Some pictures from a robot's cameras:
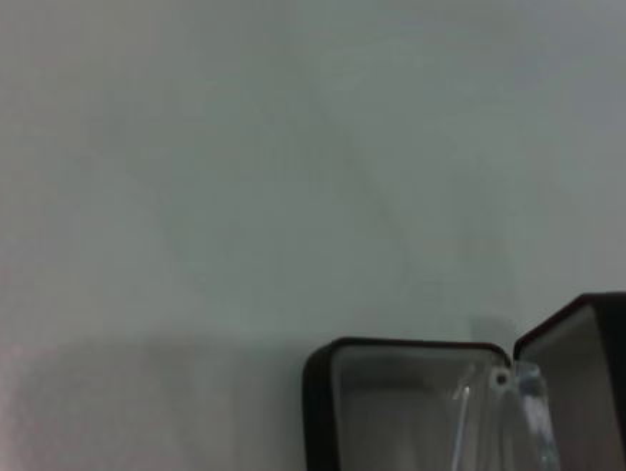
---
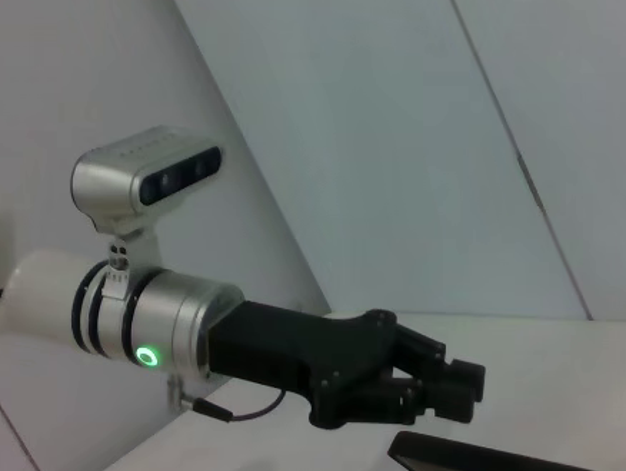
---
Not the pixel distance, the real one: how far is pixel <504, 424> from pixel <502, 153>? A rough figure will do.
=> ~8 in
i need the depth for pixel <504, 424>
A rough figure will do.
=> ~24 in
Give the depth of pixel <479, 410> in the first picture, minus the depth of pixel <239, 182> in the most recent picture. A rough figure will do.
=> -29 in
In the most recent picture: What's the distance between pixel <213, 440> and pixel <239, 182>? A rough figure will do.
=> ~13 in
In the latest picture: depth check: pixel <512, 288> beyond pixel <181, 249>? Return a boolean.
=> false
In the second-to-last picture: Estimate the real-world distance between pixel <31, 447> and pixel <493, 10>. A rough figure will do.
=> ~9 in
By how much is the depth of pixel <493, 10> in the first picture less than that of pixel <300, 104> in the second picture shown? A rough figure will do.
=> 21 in
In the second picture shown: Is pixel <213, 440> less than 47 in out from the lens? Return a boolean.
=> true
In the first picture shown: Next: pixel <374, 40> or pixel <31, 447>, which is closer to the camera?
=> pixel <31, 447>
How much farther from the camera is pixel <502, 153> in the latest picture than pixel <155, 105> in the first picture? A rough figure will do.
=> 18 in
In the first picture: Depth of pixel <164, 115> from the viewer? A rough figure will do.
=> ~9 in
